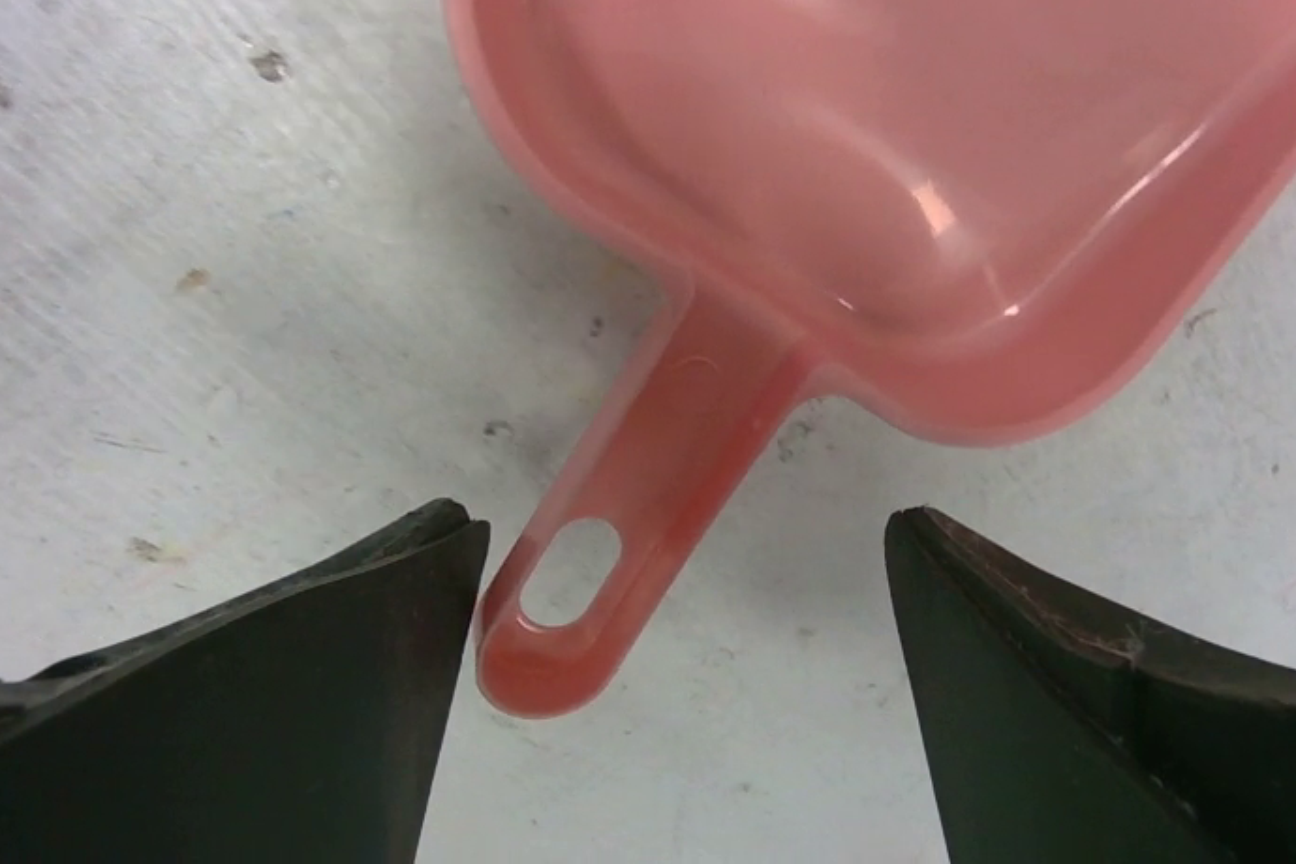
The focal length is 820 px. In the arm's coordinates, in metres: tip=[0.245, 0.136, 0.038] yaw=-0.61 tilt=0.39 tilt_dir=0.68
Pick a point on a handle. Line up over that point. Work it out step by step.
Handle: at (710, 385)
Spot straight below the gripper: (680, 511)
Gap right in the picture ≈ 0.005 m
Gap up in the picture ≈ 0.026 m
Picture right, in the arm's axes = (cos(yaw), sin(yaw)) = (cos(-0.61), sin(-0.61)) = (0.820, -0.573)
Picture up, in the arm's axes = (-sin(yaw), cos(yaw)) = (0.573, 0.820)
Move = gap right × picture right + gap up × picture up = 0.005 × (0.820, -0.573) + 0.026 × (0.573, 0.820) = (0.019, 0.018) m
Target = tip + move = (0.245, 0.136) + (0.019, 0.018) = (0.264, 0.154) m
Length of the move = √(0.019² + 0.018²) = 0.026 m
Lined up before the move (within 0.02 m)? 0.026 ≥ 0.02, so no
